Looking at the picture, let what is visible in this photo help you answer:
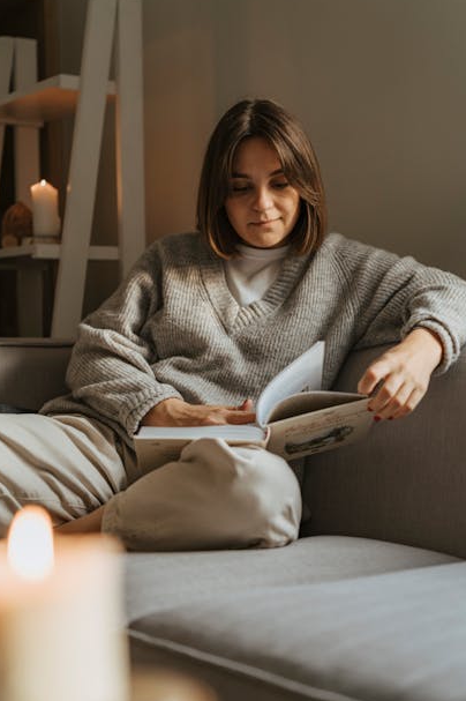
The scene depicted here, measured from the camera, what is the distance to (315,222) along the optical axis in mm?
1879

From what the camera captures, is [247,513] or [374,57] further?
[374,57]

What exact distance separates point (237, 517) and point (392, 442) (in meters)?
0.33

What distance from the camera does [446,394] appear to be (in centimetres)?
154

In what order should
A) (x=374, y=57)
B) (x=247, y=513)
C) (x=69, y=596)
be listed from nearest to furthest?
(x=69, y=596) → (x=247, y=513) → (x=374, y=57)

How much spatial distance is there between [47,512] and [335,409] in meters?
0.46

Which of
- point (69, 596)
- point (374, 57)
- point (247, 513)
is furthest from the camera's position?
point (374, 57)

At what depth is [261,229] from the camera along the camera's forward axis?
1.86m

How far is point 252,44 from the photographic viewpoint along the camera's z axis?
256 centimetres

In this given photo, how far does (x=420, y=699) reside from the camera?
0.77 m

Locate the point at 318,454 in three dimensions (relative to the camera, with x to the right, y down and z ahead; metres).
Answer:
(0.13, 0.16, 1.68)

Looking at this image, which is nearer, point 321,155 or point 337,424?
point 337,424

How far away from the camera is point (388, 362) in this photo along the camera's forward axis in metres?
1.48

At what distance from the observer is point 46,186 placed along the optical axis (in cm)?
271

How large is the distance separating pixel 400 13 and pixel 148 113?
1011 millimetres

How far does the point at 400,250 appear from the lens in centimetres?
219

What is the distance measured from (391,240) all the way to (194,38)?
35.8 inches

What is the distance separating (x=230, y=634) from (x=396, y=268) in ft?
3.12

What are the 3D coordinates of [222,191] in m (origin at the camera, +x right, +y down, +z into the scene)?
(-0.02, -0.28, 1.88)

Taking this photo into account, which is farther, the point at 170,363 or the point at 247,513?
the point at 170,363

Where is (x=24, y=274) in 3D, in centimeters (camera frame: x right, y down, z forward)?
(-58, -21, 302)

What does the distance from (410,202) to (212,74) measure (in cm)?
79

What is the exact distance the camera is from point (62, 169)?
332 cm
